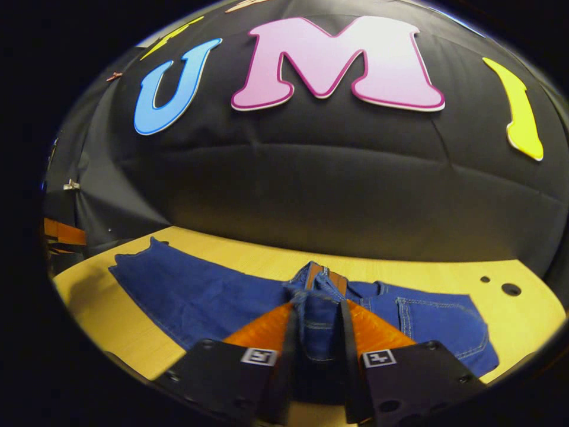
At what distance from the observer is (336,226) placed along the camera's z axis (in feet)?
1.066

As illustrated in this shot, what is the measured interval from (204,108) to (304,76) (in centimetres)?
20.1

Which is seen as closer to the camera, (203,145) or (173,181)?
(203,145)

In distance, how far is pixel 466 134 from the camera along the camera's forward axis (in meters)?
0.165

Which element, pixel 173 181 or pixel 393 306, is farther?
pixel 173 181

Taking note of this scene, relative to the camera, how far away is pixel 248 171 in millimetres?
332

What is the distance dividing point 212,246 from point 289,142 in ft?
1.055

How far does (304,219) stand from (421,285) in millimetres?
246

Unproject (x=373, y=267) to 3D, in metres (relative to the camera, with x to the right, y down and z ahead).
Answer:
(0.160, 0.113, 0.309)

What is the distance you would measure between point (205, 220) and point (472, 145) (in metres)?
0.587

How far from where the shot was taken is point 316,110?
0.795 feet

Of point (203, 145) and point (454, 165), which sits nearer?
point (454, 165)

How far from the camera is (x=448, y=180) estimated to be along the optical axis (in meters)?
0.208

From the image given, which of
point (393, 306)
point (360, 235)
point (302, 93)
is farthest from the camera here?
point (360, 235)

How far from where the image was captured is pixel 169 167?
1.329 ft

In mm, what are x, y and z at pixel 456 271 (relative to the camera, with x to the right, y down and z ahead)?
(318, 126, 234)

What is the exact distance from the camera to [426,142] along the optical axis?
202 millimetres

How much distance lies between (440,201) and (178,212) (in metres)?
0.620

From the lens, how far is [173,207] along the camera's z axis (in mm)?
495

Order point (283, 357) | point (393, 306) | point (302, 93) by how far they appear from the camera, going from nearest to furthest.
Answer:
point (283, 357) → point (393, 306) → point (302, 93)

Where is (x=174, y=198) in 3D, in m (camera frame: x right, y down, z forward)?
(-0.307, -0.048, 0.463)

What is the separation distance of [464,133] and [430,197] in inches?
5.50

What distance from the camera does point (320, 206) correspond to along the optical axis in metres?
0.316
